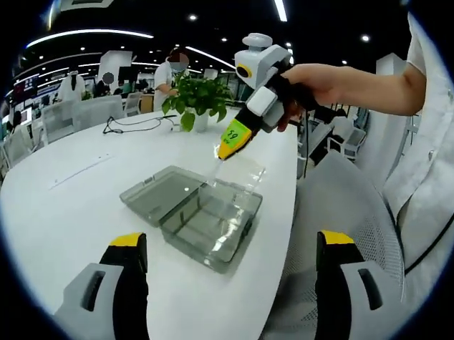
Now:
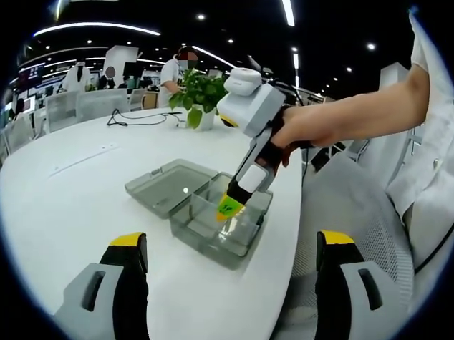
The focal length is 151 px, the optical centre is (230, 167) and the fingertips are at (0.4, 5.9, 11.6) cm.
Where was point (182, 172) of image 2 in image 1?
[174, 178]
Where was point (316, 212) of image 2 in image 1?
[311, 212]
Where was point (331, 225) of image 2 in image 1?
[325, 225]
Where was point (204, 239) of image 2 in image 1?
[193, 246]
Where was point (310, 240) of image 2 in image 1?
[303, 241]
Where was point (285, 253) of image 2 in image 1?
[275, 256]
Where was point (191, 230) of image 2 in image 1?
[180, 237]
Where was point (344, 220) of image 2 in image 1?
[339, 221]
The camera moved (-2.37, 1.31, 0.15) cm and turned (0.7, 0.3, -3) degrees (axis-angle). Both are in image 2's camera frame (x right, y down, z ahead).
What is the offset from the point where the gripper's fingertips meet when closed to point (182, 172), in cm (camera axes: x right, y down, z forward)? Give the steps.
Match in image 1: (174, 178)
Lens distortion: small
With the camera's turn undone = (174, 178) rotated by (-0.7, -0.3, 3) degrees = (173, 177)
Parallax in x = 173 − 182 = -9 px, too small to triangulate
Depth ≈ 32.4 cm
Right of the camera ≈ -10.5 cm
Down from the camera ≈ 0.9 cm
Offset = (right, down, depth) − fingertips = (-10.5, 0.9, 32.4) − (0.4, 5.9, 11.6) = (-10.9, -5.0, 20.8) cm
Would closing now pinch that exact spot? no
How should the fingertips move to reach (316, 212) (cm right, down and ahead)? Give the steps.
Match in image 1: (311, 212)
Lens distortion: too large to triangulate
Depth ≈ 28.2 cm
Right of the camera ≈ 18.9 cm
Down from the camera ≈ 9.9 cm
Offset = (right, down, depth) − fingertips = (18.9, 9.9, 28.2) − (0.4, 5.9, 11.6) = (18.5, 4.0, 16.6) cm
Would closing now pinch that exact spot? no
